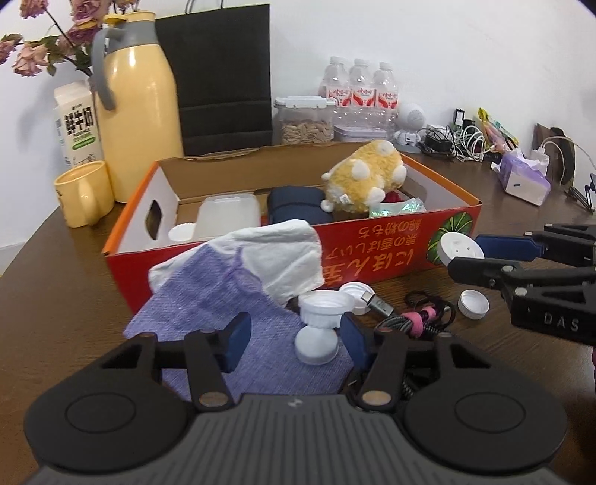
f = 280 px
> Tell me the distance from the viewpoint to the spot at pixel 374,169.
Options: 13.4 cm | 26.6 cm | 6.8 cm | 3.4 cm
26.6 cm
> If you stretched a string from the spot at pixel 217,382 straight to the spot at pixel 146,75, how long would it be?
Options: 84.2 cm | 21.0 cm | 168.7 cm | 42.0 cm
42.0 cm
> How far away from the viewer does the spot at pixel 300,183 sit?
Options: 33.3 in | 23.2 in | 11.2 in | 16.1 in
16.1 in
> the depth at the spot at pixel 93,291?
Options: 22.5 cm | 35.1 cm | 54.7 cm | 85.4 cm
22.5 cm
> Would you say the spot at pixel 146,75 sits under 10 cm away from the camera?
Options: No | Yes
No
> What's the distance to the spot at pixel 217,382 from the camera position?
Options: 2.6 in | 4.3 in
2.6 in
